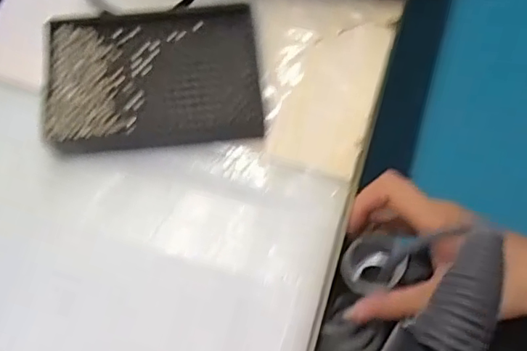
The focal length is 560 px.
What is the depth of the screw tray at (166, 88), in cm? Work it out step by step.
Edges: (43, 92), (260, 74)
Physical size ≈ 14.2 cm
Apparent size = √((260 - 43)² + (92 - 74)²) = 218 px
Depth = focal length × physical size / apparent size = 560 × 14.2 / 218 = 36.5 cm
